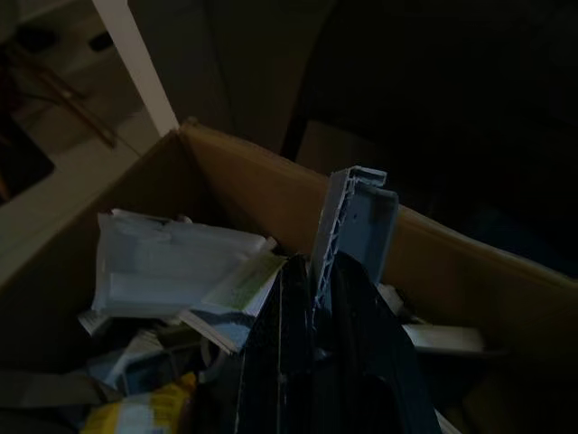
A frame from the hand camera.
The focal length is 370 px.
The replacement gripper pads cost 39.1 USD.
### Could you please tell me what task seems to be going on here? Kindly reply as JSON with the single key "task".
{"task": "holding a piece of cardboard in the gripper over an open box of mixed items"}

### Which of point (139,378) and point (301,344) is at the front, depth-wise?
point (301,344)

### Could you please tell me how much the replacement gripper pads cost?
The replacement gripper pads cost 39.1 USD.

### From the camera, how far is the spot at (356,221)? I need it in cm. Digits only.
11.0

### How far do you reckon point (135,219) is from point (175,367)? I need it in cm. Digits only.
12.6

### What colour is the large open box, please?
Brown

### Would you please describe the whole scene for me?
This is a dimly lit view looking into an open cardboard box filled with mixed packaging and scraps. A dark gripper reaches in from the bottom of the view, with a folded piece of cardboard at its tips. Beyond the box, a pale floor is visible at the upper left, while the upper right is very dark.

